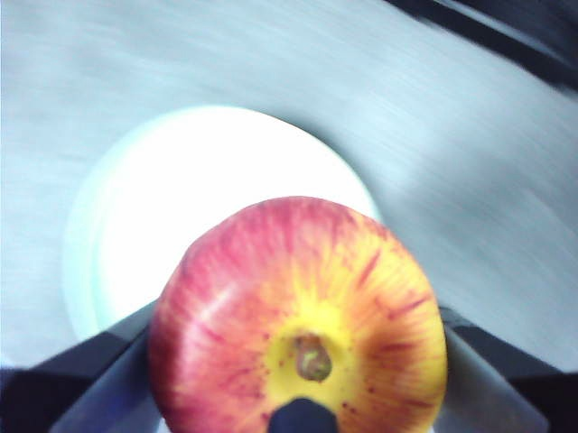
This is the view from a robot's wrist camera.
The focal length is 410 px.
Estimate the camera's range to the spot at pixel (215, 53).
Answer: About 30.1 centimetres from the camera.
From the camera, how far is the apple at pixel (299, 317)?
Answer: 9.4 centimetres, roughly.
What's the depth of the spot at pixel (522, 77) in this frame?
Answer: Estimated at 26.8 centimetres.
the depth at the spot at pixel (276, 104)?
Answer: Its depth is about 28.9 centimetres.
